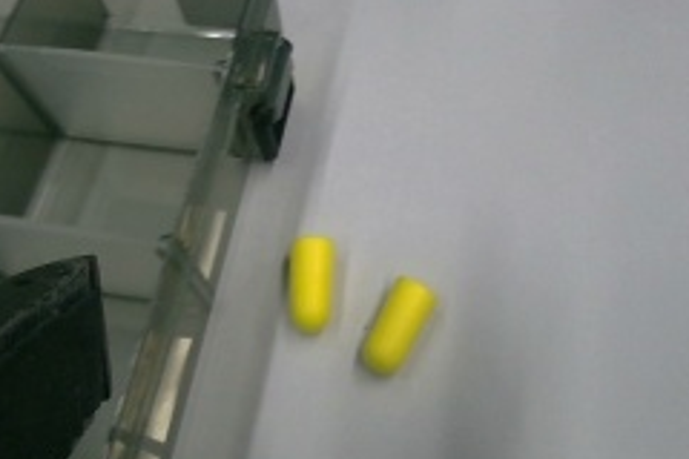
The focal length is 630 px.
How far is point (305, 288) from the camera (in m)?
0.16
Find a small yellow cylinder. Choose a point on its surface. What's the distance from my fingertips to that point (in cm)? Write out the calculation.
Where the fingertips would meet: pixel (406, 279), depth ≈ 11.4 cm
Small yellow cylinder: pixel (409, 302), depth ≈ 15.9 cm
Ahead = object depth - fingertip depth = 15.9 - 11.4 = 4.5 cm
Right of the fingertips ≈ 0.5 cm
Down from the fingertips ≈ 0.9 cm
Distance = √(ahead² + right² + down²) = √(4.5² + 0.5² + 0.9²) = 4.6 cm
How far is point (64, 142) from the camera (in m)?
0.20
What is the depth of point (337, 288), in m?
0.17
